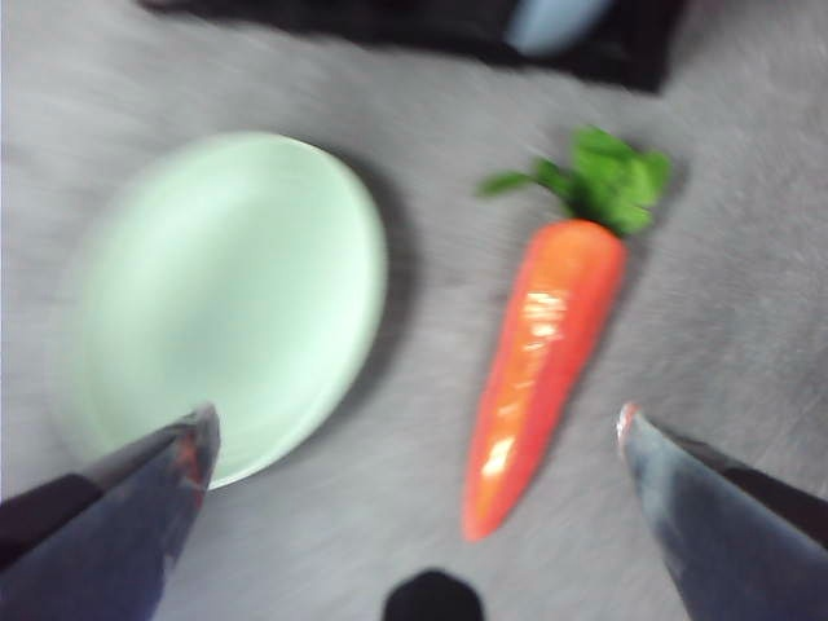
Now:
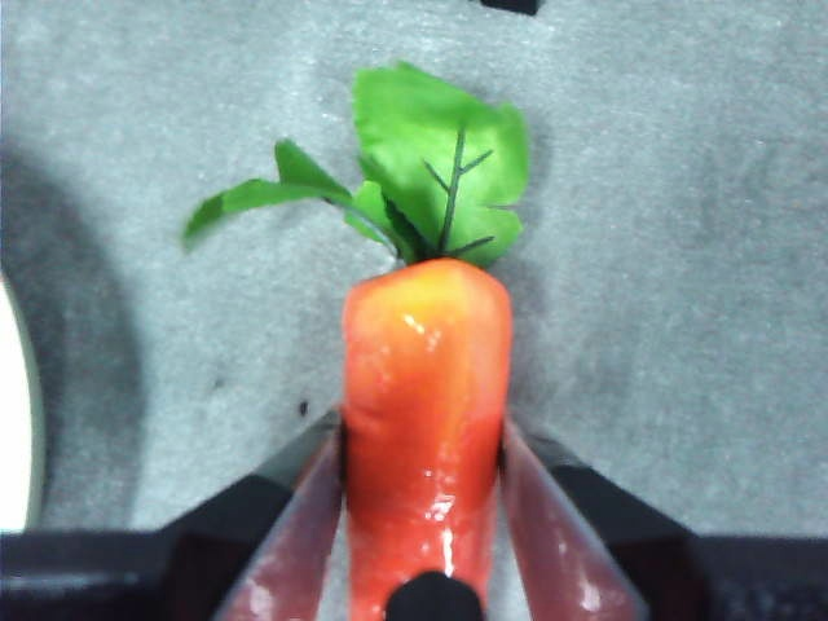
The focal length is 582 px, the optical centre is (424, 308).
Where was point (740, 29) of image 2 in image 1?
[785, 105]
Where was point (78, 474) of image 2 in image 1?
[378, 318]
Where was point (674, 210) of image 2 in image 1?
[727, 203]
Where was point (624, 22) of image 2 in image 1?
[711, 96]
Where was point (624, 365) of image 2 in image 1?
[683, 287]
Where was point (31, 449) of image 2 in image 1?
[369, 291]
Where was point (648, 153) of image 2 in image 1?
[716, 170]
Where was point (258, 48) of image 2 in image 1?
[494, 109]
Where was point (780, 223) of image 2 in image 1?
[795, 213]
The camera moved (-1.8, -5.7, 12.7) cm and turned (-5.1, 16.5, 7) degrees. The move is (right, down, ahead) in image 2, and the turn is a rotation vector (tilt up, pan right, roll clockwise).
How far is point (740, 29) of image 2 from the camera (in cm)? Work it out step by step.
Match in image 1: (785, 105)
Lens distortion: small
Without the rotation = (785, 105) rotated by (5.1, -16.5, -7) degrees = (565, 43)
Parallax in x = 565 - 740 = -175 px
Pixels from centre = 565 - 424 = 141 px
Depth = (focal length × move right - pixels from centre × move ahead) / parallax = (582 × (-1.8) - 141 × 12.7) / (-175) = (-1047.6 - 1790.7) / (-175) = -2838.3 / (-175) = 16.2 cm
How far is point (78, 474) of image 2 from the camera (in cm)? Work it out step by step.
Match in image 1: (378, 318)
Lens distortion: small
Without the rotation = (378, 318) rotated by (5.1, -16.5, -7) degrees = (199, 282)
Parallax in y = 282 - 474 = -192 px
Pixels from centre = 282 - 308 = -26 px
Depth = (focal length × move down - pixels from centre × move ahead) / parallax = (582 × (-5.7) - (-26) × 12.7) / (-192) = (-3317.4 - (-330.2)) / (-192) = -2987.2 / (-192) = 15.6 cm
